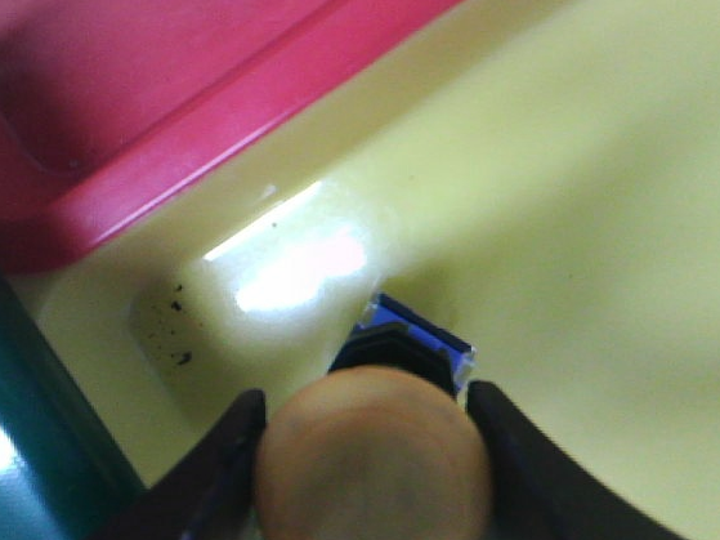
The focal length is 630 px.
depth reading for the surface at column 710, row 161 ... 16.8 cm
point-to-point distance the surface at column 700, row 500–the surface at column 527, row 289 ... 7.6 cm
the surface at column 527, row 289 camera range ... 17.5 cm
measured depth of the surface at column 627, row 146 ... 16.9 cm
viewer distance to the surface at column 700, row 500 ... 17.8 cm
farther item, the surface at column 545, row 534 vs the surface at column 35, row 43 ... the surface at column 35, row 43
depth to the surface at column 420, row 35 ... 14.2 cm
